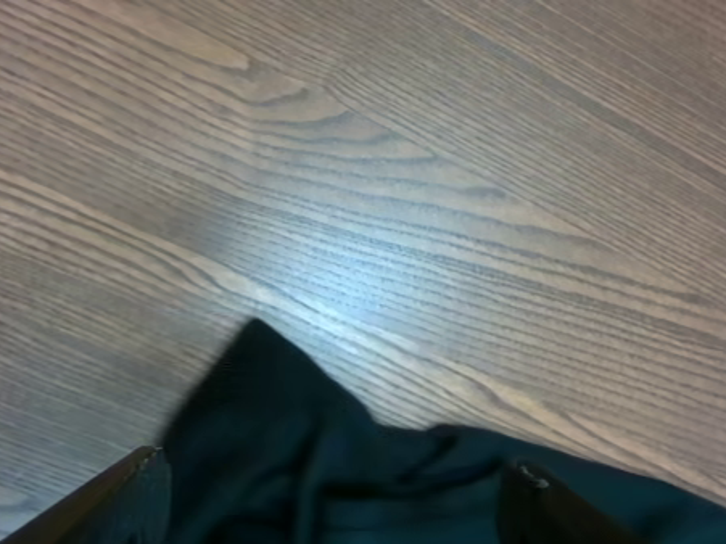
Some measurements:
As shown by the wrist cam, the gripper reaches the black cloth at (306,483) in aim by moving down.
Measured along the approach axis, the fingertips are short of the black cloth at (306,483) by 16 centimeters.
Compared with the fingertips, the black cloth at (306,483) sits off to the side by 2 centimeters to the left.
